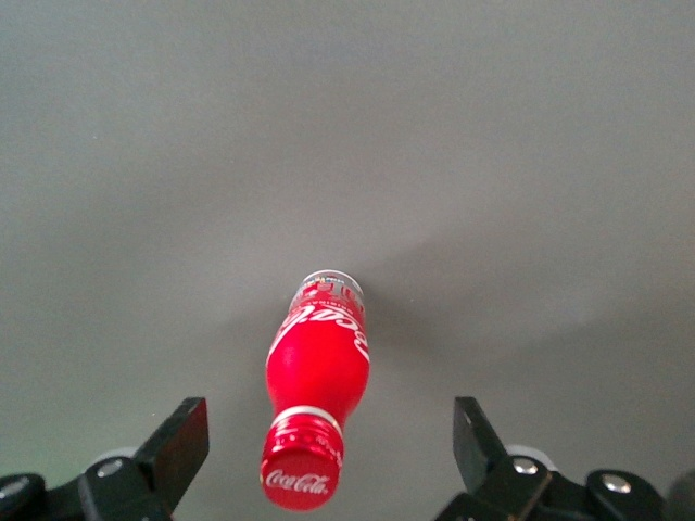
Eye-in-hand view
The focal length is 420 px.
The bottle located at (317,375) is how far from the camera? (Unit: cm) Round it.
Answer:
around 17 cm
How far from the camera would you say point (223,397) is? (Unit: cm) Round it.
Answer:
around 33 cm
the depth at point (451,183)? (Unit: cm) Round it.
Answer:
around 30 cm
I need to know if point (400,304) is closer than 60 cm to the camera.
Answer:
yes
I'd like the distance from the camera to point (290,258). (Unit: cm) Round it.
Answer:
around 31 cm
